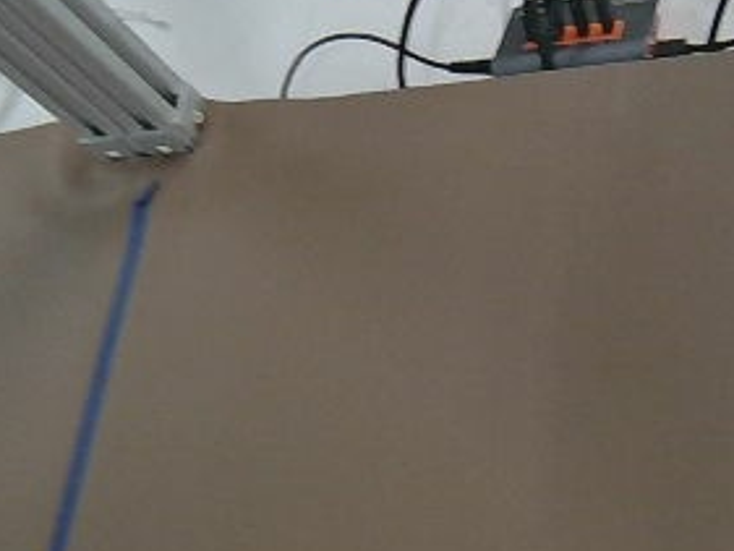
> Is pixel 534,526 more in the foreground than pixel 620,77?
Yes
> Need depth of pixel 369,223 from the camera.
0.605 metres
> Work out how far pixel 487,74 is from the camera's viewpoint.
0.725 metres
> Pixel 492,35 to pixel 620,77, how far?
0.189 metres
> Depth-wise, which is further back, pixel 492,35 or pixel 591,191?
Pixel 492,35
